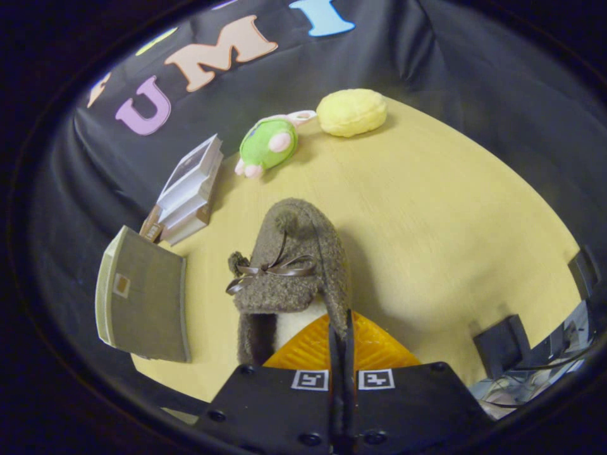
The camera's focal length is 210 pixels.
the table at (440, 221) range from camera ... 0.226 metres.
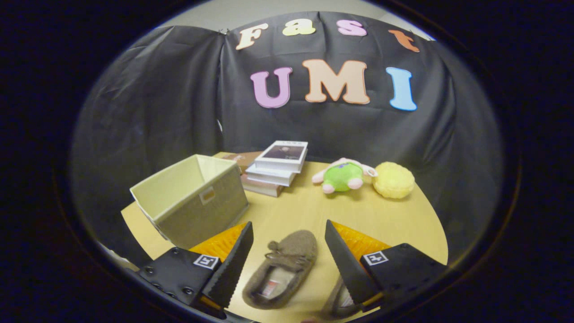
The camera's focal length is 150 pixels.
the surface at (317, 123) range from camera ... 0.830 metres.
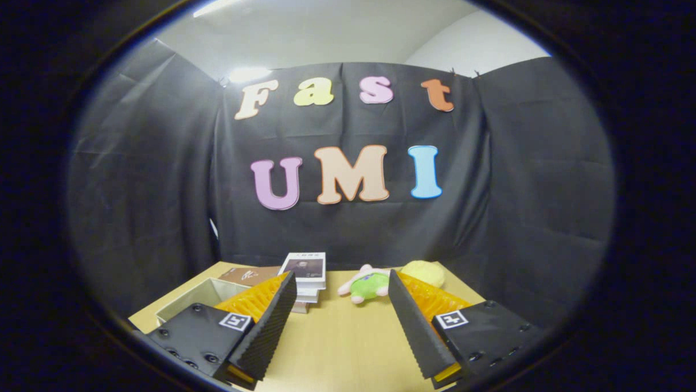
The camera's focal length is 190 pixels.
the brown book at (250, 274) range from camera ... 0.609 metres.
